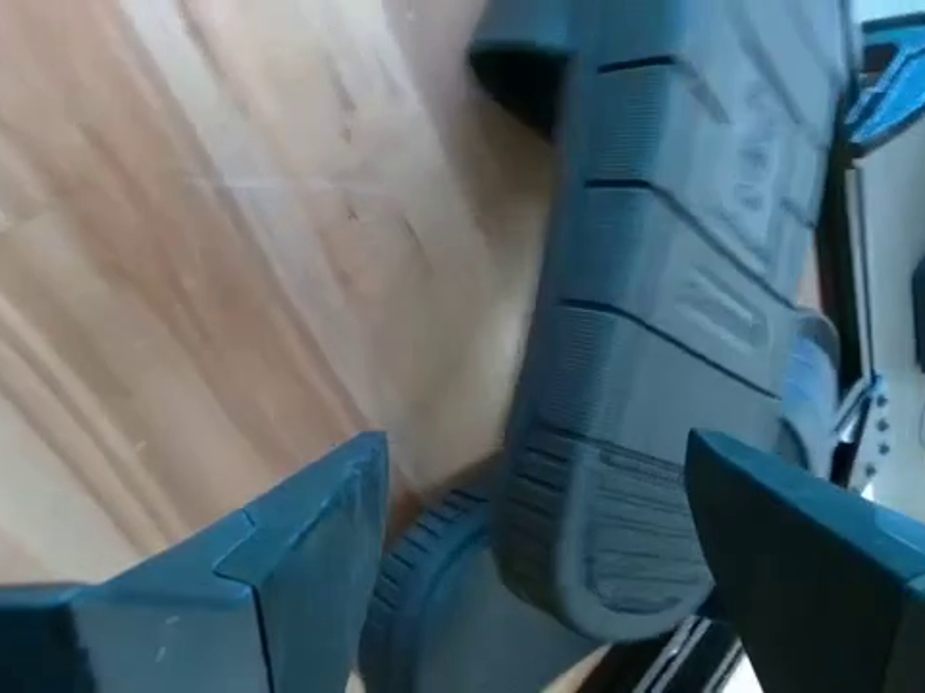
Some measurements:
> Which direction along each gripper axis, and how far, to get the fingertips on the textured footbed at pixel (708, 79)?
right by 0.038 metres, up by 0.063 metres, forward by 0.051 metres
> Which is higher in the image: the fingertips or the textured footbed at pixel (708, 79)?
the textured footbed at pixel (708, 79)
